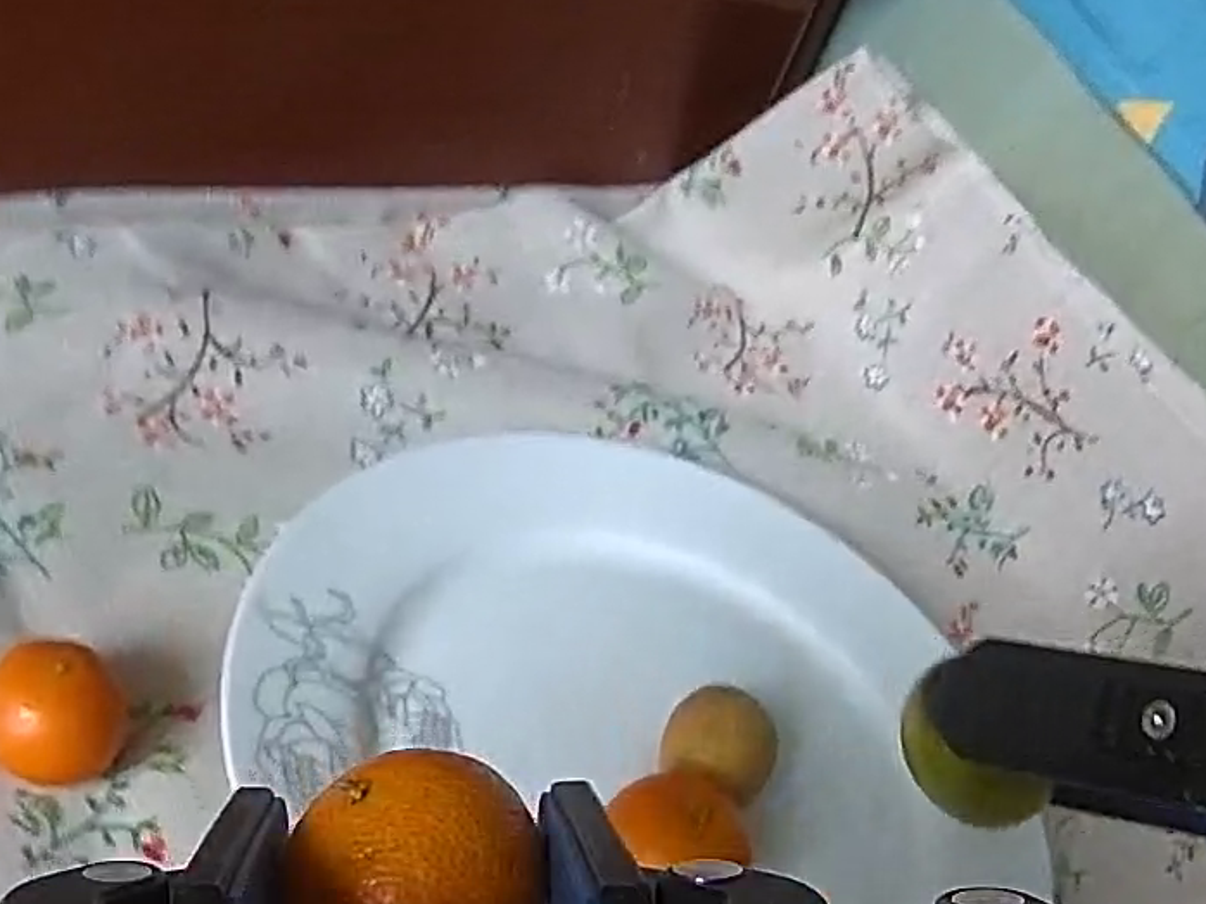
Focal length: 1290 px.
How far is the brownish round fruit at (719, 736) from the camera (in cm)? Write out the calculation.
Real size ≈ 2.6 cm
Edge pixels: (669, 715), (777, 761)
Size in the image = √((777 − 669)² + (761 − 715)²) = 117 px
Distance = focal length × real size / size in the image = 1290 × 2.6 / 117 = 28.7 cm
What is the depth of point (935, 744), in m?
0.184
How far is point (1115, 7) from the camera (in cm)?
34.9
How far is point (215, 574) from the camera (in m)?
0.298
